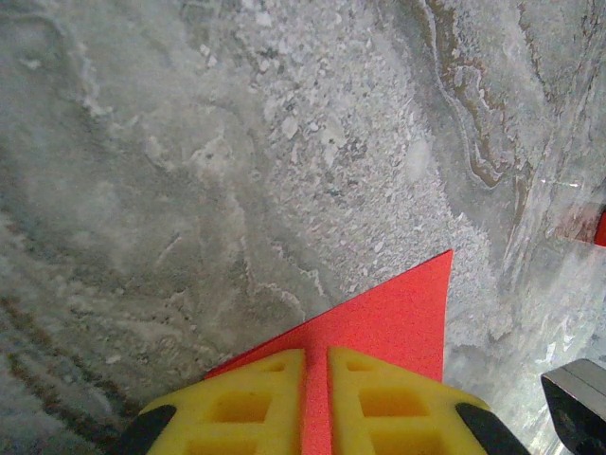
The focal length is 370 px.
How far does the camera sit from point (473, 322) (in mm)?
171

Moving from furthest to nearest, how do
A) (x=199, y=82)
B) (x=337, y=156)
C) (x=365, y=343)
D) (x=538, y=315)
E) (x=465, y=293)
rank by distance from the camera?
(x=538, y=315)
(x=465, y=293)
(x=365, y=343)
(x=337, y=156)
(x=199, y=82)

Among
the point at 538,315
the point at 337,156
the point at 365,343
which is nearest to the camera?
the point at 337,156

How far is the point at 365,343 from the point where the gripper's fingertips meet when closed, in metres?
0.025

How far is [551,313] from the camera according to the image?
280 mm

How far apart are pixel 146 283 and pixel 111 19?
0.039 metres

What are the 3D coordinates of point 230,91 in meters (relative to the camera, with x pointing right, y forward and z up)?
(-0.013, 0.063, 0.023)

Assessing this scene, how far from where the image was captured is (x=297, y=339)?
0.091 m

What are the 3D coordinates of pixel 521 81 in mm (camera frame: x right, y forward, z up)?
(81, 139, 55)

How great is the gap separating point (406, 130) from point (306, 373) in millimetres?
69

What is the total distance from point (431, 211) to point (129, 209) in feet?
0.299

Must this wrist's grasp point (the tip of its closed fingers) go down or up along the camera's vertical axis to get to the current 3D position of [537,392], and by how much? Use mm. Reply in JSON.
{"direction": "down", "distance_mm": 112}

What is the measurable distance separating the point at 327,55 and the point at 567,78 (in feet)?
0.515

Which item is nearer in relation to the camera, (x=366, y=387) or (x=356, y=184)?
(x=366, y=387)

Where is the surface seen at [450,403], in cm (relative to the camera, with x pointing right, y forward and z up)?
(2.4, 6.3, -3.0)

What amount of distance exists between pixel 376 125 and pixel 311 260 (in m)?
0.036

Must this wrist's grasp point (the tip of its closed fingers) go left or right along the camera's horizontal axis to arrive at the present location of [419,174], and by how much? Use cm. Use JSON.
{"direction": "right", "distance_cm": 3.2}

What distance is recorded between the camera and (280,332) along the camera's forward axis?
8.6cm

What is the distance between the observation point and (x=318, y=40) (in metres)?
0.072

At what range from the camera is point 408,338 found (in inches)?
5.12

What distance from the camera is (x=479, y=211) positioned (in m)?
0.144

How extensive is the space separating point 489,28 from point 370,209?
7.1 centimetres

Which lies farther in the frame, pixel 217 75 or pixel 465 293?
pixel 465 293

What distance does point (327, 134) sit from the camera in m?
0.080

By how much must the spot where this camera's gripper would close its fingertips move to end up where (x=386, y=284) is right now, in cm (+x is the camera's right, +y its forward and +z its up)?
(2.2, 1.9, 1.8)

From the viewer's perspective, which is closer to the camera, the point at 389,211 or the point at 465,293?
the point at 389,211

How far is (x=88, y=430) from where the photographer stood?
61 mm
